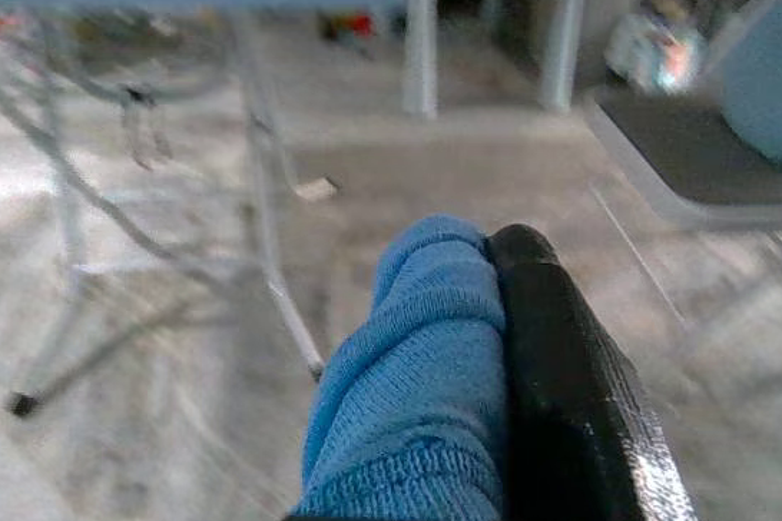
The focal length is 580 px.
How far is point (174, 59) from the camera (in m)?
1.016
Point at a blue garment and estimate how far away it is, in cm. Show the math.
Position in the image: (424, 355)
Edge pixels: (332, 359), (505, 386)
Size in pixels = √((505 − 332)² + (386 − 359)²) = 175 px
Actual size ≈ 2.1 cm
Depth = focal length × actual size / size in pixels = 580 × 2.1 / 175 = 7.0 cm
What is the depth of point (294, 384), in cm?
100.9
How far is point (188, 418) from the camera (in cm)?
95.6
